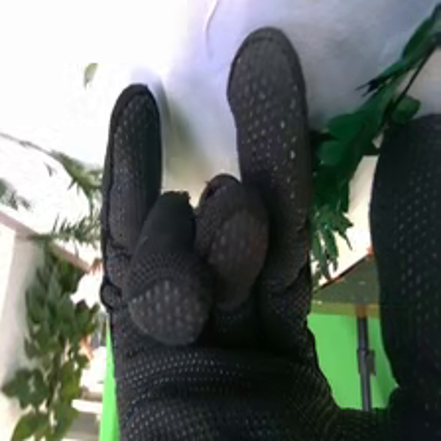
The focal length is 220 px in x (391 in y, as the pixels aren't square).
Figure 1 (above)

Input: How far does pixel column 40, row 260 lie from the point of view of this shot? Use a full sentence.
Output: Pixel column 40, row 260 has a depth from the camera of 2.49 metres.
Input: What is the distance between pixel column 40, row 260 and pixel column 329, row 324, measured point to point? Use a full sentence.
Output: Measured in 3D, the distance from pixel column 40, row 260 to pixel column 329, row 324 is 2.95 metres.
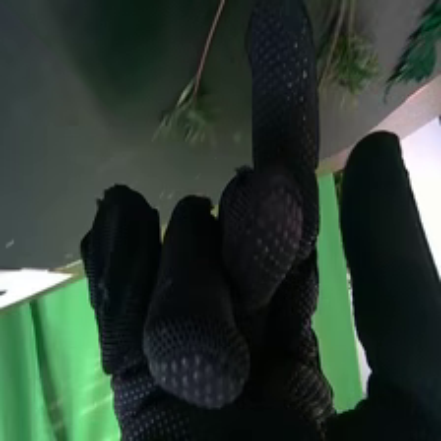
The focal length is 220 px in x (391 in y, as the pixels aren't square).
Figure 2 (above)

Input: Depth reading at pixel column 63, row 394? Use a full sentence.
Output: The camera sees pixel column 63, row 394 at a depth of 1.09 metres.
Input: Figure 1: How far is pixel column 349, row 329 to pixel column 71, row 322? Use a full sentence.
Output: From pixel column 349, row 329 to pixel column 71, row 322 it is 2.62 metres.
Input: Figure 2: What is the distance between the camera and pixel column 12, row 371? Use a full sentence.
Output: Judging by eye, pixel column 12, row 371 is 1.05 metres from the camera.
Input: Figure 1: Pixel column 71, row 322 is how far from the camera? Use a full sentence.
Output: The image puts pixel column 71, row 322 at a depth of 2.38 metres.
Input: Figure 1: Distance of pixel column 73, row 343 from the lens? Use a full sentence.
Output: The range from the camera to pixel column 73, row 343 is 2.45 metres.
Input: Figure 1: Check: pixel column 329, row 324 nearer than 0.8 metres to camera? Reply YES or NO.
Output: NO.
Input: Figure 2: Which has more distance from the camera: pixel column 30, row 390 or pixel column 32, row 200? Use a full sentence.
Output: Checking pixel column 32, row 200 against pixel column 30, row 390, the farther from the camera turns out to be pixel column 30, row 390.
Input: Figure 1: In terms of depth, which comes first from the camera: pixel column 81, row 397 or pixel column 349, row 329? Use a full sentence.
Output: Comparing pixel column 81, row 397 and pixel column 349, row 329, the smaller distance from the camera belongs to pixel column 349, row 329.
